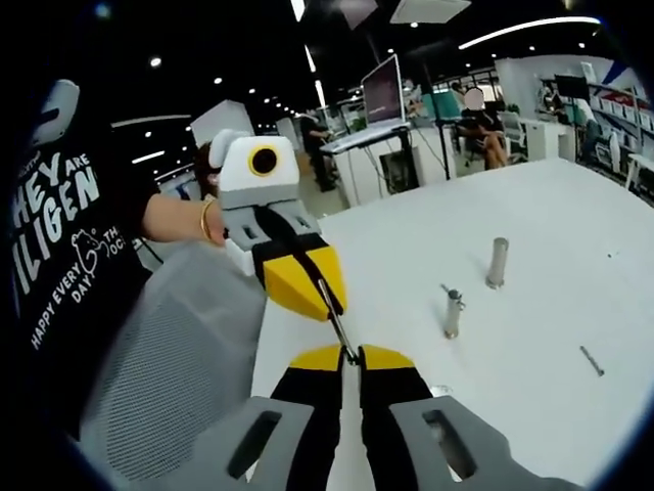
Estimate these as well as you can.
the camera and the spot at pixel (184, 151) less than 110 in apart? no
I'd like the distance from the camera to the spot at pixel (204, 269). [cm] 29.6 cm
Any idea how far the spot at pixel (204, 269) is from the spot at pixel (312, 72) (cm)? 520.0 cm
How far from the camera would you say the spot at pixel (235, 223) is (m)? 0.157 m
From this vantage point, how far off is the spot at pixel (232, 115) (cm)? 343.1 cm
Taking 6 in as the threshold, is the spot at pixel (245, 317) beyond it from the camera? yes
